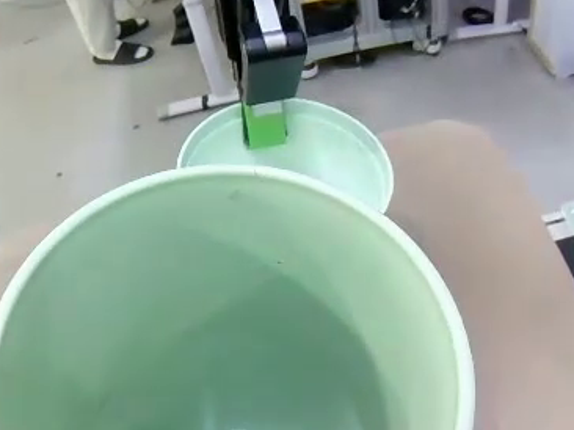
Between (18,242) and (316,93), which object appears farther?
(316,93)

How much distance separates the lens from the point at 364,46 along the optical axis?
6.765ft

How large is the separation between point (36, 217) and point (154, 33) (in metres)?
1.057

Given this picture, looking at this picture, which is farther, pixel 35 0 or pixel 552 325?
pixel 35 0

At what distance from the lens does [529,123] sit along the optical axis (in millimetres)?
1892

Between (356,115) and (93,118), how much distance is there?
0.995m

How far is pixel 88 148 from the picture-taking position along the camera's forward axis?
1995 mm

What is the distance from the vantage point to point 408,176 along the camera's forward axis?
59.3cm

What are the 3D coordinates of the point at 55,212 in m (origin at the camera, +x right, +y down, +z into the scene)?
(-0.779, -0.018, 1.819)

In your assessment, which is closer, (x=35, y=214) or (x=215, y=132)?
(x=215, y=132)

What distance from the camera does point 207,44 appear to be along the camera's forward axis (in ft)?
6.291

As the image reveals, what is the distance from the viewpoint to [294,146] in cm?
34.9

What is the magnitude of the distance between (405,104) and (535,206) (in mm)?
1514

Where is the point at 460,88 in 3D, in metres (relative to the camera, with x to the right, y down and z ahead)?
(0.650, -0.473, 2.031)

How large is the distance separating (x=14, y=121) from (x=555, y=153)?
6.856 feet

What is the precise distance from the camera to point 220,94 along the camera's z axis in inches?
80.39

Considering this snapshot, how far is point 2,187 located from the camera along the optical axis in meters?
1.936

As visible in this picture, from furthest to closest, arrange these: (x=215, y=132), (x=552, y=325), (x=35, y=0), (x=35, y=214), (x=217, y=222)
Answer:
(x=35, y=0) → (x=35, y=214) → (x=552, y=325) → (x=215, y=132) → (x=217, y=222)

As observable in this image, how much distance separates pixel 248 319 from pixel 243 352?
0.044ft

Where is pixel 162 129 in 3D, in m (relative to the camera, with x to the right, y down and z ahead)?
(-0.440, -0.312, 2.001)

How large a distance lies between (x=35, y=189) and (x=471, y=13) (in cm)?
189.1

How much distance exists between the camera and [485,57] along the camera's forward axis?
6.998ft

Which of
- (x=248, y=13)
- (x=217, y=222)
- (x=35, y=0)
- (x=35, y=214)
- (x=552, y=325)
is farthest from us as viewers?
(x=35, y=0)
